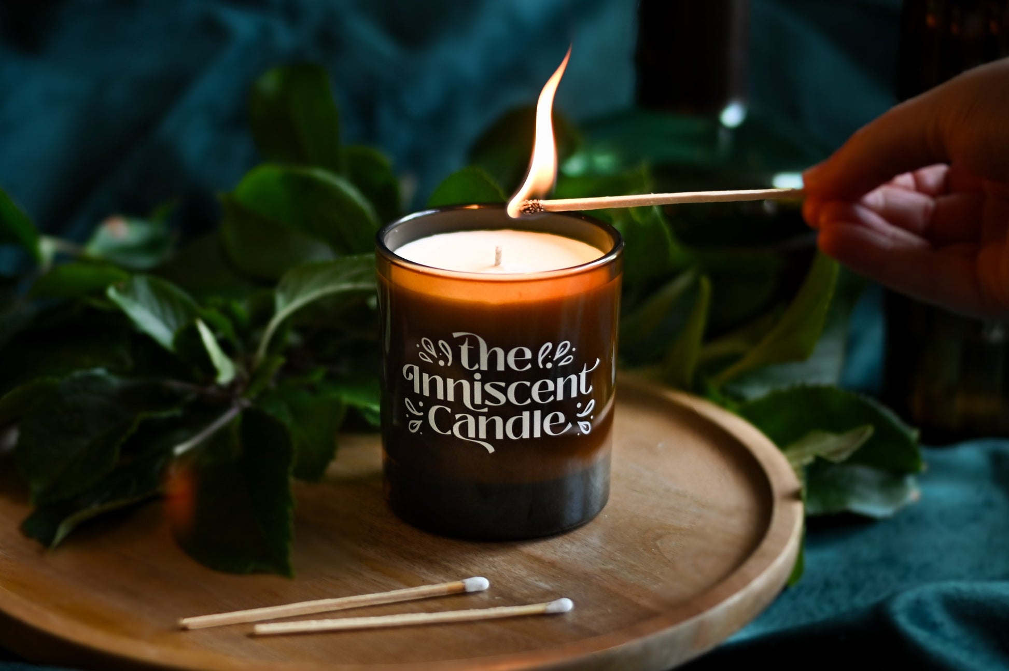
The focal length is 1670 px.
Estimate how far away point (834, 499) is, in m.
0.636
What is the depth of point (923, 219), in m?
0.633
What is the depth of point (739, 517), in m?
0.548
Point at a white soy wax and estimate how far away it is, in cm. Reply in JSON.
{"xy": [499, 251], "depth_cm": 52.6}
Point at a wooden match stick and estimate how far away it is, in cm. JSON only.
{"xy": [412, 619], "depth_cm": 49.9}
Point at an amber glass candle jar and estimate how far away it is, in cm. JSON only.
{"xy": [498, 381], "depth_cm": 51.4}
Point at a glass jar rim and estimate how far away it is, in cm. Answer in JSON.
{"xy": [506, 223], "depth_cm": 56.7}
